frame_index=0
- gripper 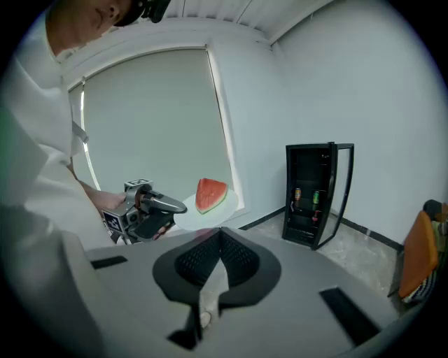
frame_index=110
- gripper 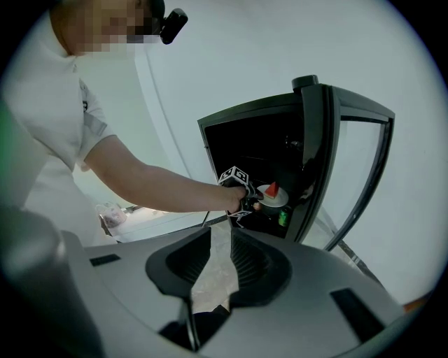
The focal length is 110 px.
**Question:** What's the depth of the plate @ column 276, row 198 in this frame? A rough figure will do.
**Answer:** 44 centimetres.

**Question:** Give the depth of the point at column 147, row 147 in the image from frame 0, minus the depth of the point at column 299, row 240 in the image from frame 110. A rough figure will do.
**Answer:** 72 centimetres.

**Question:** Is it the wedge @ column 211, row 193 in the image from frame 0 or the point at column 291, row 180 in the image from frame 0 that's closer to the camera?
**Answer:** The wedge @ column 211, row 193 in the image from frame 0.

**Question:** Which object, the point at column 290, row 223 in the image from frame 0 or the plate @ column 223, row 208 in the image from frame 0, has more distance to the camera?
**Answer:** The point at column 290, row 223 in the image from frame 0.

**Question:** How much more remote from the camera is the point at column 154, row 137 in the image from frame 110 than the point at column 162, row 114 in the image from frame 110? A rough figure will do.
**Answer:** 11 centimetres.

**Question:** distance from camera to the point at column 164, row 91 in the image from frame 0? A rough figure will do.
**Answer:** 85 centimetres.

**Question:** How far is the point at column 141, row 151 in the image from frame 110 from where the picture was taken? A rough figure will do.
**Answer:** 77 centimetres.

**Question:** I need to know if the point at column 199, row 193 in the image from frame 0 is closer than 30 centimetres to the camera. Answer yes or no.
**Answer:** Yes.

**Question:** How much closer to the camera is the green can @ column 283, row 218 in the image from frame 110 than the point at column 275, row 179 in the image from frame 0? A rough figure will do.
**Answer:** 87 centimetres.

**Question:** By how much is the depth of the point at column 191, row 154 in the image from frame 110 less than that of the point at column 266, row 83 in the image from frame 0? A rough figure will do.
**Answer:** 25 centimetres.

